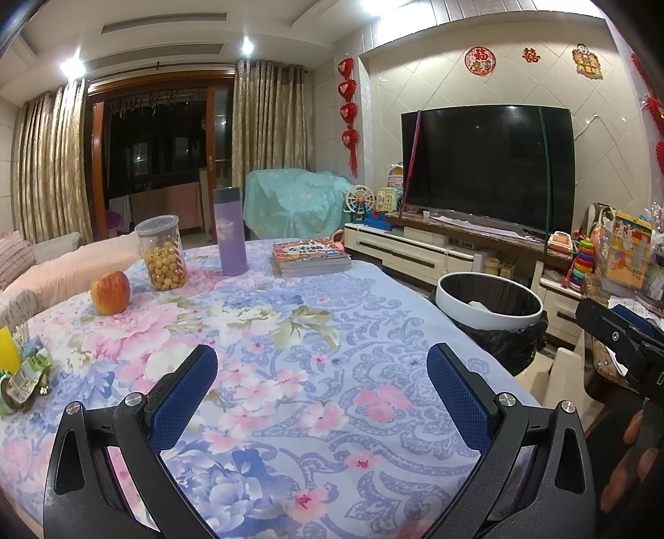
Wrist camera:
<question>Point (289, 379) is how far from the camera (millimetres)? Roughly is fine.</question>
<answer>~259 millimetres</answer>
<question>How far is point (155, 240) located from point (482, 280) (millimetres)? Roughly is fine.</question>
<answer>~676 millimetres</answer>
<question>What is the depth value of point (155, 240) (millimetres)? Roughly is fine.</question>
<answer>~449 millimetres</answer>
